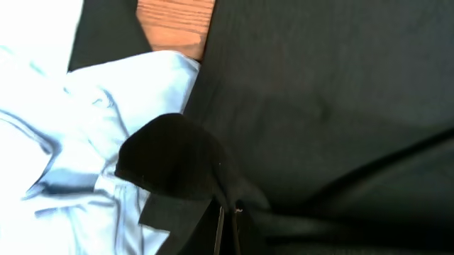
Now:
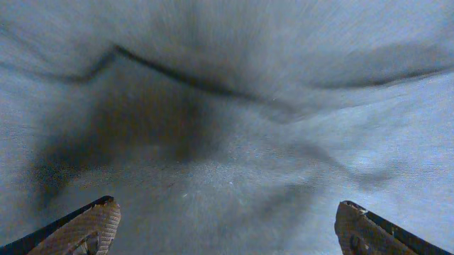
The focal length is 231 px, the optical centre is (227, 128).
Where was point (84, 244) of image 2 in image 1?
on the gripper
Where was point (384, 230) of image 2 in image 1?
on the gripper
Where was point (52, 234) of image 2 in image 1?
on the gripper
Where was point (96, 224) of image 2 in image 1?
on the gripper
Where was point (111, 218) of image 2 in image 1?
on the gripper
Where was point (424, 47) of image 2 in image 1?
out of view
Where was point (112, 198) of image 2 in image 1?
on the gripper
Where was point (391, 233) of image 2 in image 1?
on the gripper
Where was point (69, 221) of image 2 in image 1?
on the gripper
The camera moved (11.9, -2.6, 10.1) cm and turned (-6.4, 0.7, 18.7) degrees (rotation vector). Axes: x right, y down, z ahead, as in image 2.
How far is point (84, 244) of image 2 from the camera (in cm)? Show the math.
Match in image 1: it moves with the camera, so can't triangulate
Estimated depth ≈ 7.6 cm
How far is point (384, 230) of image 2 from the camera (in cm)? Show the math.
Match in image 1: it moves with the camera, so can't triangulate
Estimated depth ≈ 6.8 cm
